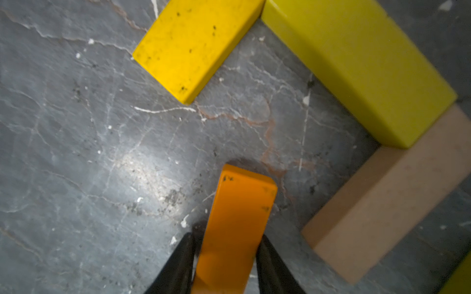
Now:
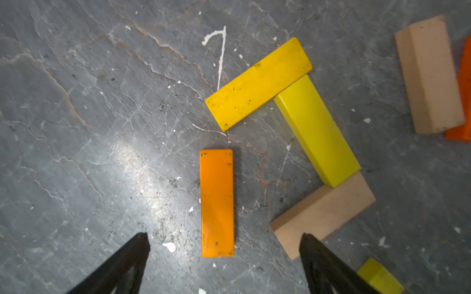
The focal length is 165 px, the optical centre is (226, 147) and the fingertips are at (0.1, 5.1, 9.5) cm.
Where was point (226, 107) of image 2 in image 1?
[173, 55]
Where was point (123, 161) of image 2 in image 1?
[50, 196]
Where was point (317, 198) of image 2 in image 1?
[378, 174]
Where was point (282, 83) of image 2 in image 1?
out of view
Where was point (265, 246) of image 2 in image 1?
[301, 265]
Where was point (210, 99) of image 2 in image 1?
[140, 48]
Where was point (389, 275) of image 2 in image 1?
out of view
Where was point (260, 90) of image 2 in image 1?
[229, 1]
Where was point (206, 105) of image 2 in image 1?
[141, 64]
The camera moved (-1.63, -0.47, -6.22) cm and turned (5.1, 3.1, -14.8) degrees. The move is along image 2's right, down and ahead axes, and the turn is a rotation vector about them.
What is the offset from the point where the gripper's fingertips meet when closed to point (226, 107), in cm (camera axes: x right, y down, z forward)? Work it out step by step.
Match in image 1: (173, 55)
Lens distortion: small
Without the rotation = (173, 55) rotated by (-5.1, -3.1, 14.8) degrees = (189, 61)
Shift in y = 61 - 107 = -46 px
Pixels from centre = 61 - 147 = -86 px
Depth = (focal length * move down - pixels from centre * move ahead) / shift = (165 * (-0.47) - (-86) * (-6.22)) / (-46) = (-77.55 - 534.92) / (-46) = -612.47 / (-46) = 13.3 cm
Right of the camera ~ -0.1 cm
Down from the camera ~ -3.0 cm
From the fingertips = (right, down, depth) - fingertips = (-0.1, -3.0, 13.3) - (0.1, 5.1, 9.5) = (-0.2, -8.1, 3.8) cm
Would closing now pinch that exact spot? no
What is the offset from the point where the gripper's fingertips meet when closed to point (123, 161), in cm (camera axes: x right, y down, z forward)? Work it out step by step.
Match in image 1: (50, 196)
Lens distortion: small
Without the rotation = (50, 196) rotated by (-5.1, -3.1, 14.8) degrees = (17, 164)
Shift in x = 17 - 123 = -106 px
Pixels from centre = 17 - 226 = -209 px
Depth = (focal length * move right - pixels from centre * move ahead) / shift = (165 * (-1.63) - (-209) * (-6.22)) / (-106) = (-268.95 - 1299.98) / (-106) = -1568.93 / (-106) = 14.8 cm
Right of the camera = (x - centre x) * depth / focal length = (123 - 226) * 14.8 / 165 = -9.2 cm
Down from the camera = (y - centre y) * depth / focal length = (161 - 147) * 14.8 / 165 = 1.3 cm
From the fingertips = (right, down, depth) - fingertips = (-9.2, 1.3, 14.8) - (0.1, 5.1, 9.5) = (-9.3, -3.8, 5.3) cm
Would closing now pinch that exact spot? no
